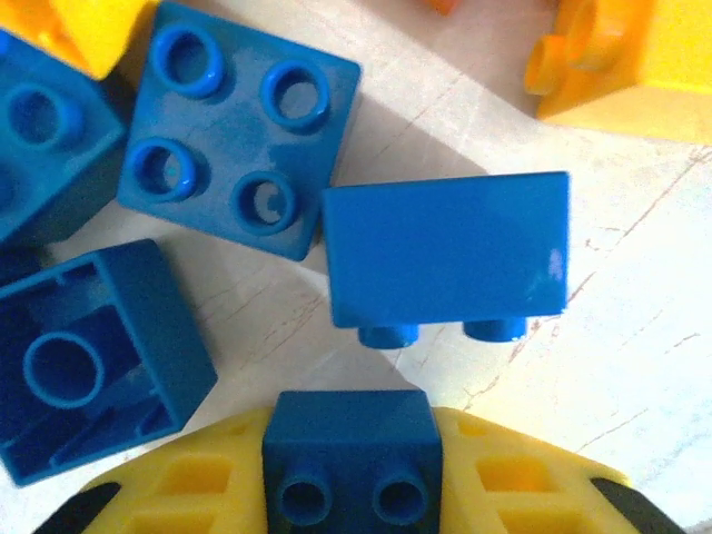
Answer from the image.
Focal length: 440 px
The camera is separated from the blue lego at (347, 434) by three inches.
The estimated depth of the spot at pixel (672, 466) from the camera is four inches.
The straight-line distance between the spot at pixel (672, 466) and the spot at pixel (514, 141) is three inches.
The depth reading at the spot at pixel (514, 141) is three inches.
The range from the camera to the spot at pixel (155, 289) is three inches.
